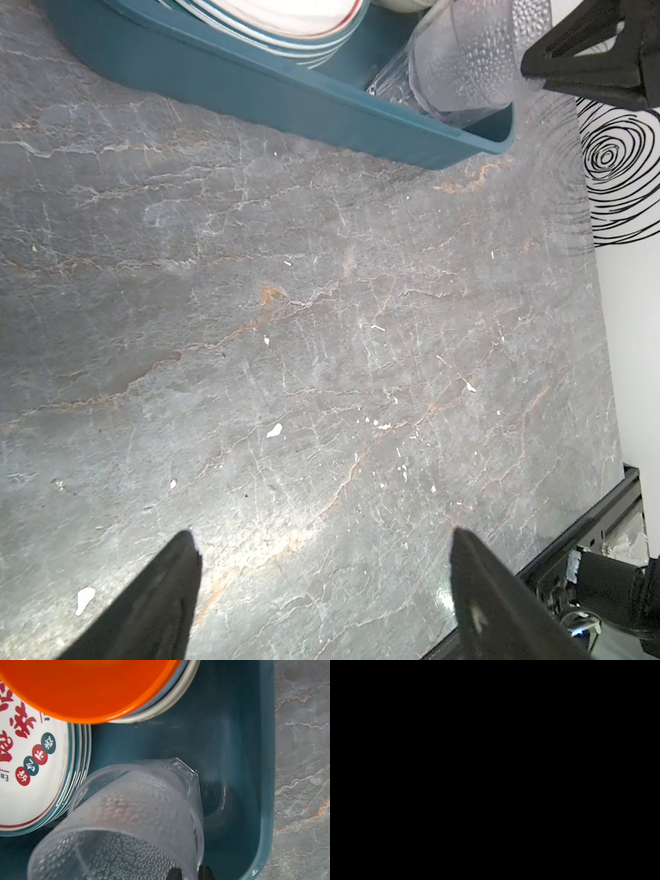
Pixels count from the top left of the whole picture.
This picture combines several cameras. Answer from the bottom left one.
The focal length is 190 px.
- the plates at (0, 783) depth along approach from fingertips: 109 millimeters
- the plates at (0, 783) lateral side vs the fingertips: Left
